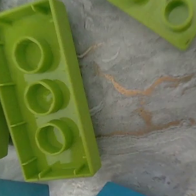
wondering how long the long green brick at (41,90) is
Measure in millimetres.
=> ~64 mm.
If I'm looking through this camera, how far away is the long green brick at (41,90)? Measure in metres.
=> ~0.098 m.
